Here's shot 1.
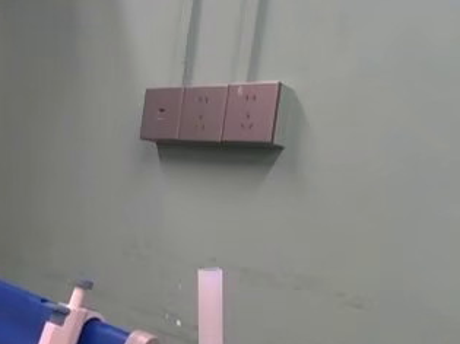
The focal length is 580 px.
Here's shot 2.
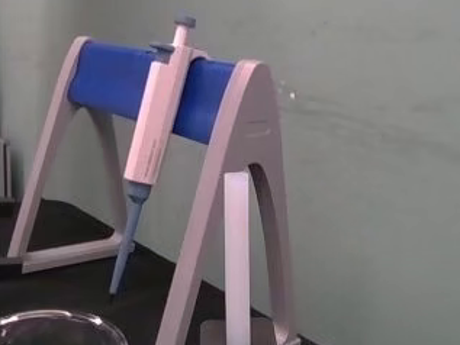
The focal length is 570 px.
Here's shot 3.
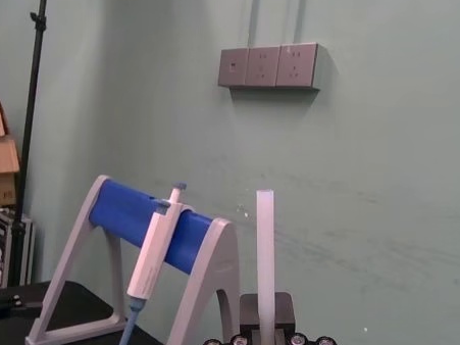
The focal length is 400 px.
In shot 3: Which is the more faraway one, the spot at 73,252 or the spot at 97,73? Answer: The spot at 97,73 is further away.
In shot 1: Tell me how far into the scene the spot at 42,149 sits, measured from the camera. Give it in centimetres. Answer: Estimated at 115.9 cm.
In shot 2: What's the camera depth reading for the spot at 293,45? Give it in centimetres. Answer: The spot at 293,45 sits about 87.0 cm away.
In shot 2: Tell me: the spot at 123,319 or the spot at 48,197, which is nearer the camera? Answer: That's the spot at 123,319.
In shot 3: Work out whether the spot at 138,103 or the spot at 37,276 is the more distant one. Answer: It would be the spot at 37,276.
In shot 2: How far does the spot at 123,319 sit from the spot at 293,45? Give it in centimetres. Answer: 49.4 cm or so.
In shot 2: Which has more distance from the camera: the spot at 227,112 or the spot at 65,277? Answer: The spot at 65,277 is farther.
